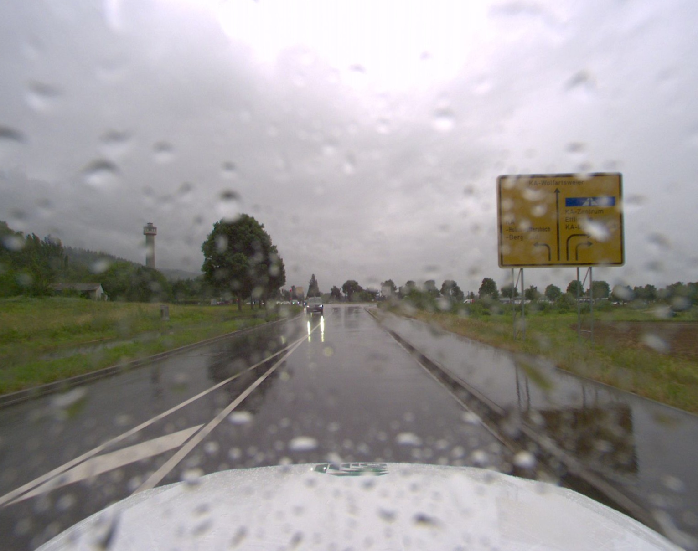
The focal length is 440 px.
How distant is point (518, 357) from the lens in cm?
1018

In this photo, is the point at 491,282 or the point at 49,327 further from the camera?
the point at 49,327

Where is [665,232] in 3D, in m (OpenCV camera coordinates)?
(8.64, -1.14, 12.24)

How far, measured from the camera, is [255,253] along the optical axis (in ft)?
181

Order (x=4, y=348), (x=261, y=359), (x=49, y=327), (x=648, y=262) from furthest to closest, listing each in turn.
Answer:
1. (x=49, y=327)
2. (x=4, y=348)
3. (x=648, y=262)
4. (x=261, y=359)

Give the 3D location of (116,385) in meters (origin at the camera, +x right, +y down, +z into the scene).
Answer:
(-6.16, 2.89, 11.53)

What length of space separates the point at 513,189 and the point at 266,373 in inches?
350

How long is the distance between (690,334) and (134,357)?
2393 inches

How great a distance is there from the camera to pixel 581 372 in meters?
7.36

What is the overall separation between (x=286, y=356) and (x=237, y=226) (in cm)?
4059

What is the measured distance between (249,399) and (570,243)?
10493 mm

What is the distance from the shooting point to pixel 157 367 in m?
13.6

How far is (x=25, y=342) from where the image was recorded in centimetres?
1483

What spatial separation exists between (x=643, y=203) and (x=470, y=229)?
185 inches

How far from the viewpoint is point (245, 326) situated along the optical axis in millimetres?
24429

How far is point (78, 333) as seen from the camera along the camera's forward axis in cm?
1844

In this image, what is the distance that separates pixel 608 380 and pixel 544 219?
6483mm

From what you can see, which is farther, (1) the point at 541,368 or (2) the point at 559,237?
(2) the point at 559,237

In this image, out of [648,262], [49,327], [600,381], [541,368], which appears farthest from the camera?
[49,327]

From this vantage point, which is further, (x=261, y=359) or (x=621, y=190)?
(x=621, y=190)

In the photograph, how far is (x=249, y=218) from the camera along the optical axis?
51.1 m

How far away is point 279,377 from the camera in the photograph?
328 inches

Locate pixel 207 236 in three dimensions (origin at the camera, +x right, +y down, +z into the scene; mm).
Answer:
(-16199, -4334, 50401)
